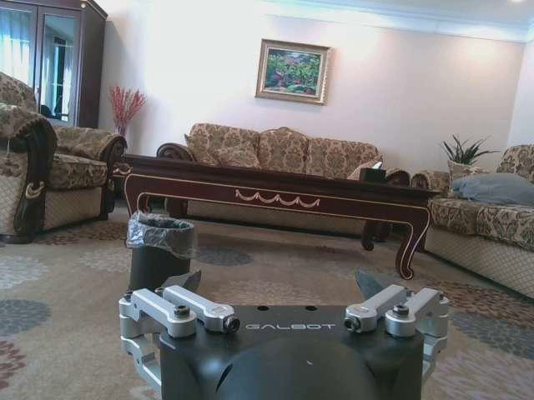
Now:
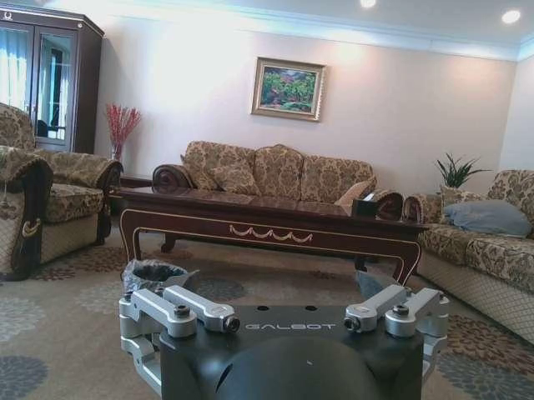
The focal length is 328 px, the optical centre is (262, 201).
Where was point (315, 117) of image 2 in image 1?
[320, 100]
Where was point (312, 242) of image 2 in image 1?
[319, 208]
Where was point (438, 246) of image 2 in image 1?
[447, 218]
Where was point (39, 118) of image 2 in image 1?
[43, 103]
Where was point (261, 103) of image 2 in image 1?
[265, 86]
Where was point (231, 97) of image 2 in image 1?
[235, 79]
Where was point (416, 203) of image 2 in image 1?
[423, 180]
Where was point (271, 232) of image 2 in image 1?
[278, 197]
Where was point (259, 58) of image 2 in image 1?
[263, 40]
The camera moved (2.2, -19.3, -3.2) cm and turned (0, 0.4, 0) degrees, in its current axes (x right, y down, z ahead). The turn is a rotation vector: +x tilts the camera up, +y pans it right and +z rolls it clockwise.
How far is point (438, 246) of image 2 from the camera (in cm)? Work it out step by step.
Match in image 1: (447, 218)
Lens distortion: small
Corrected for the turn = (447, 218) rotated by (0, -0.4, 0) degrees = (444, 218)
Disparity in y = 218 - 246 = -28 px
Pixels from centre = 218 - 201 = 17 px
Depth = (focal length × move down - pixels from centre × move ahead) / disparity = (328 × (-19.3) - 17 × (-3.2)) / (-28) = (-6330.4 - (-54.4)) / (-28) = -6276 / (-28) = 224.1 cm
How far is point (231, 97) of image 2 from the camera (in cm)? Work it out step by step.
Match in image 1: (235, 79)
Lens distortion: small
Corrected for the turn = (235, 79) rotated by (0, -0.4, 0) degrees = (233, 79)
Disparity in y = 79 - 97 = -18 px
Pixels from centre = 79 - 201 = -122 px
Depth = (focal length × move down - pixels from centre × move ahead) / disparity = (328 × (-19.3) - (-122) × (-3.2)) / (-18) = (-6330.4 - 390.4) / (-18) = -6720.8 / (-18) = 373.4 cm
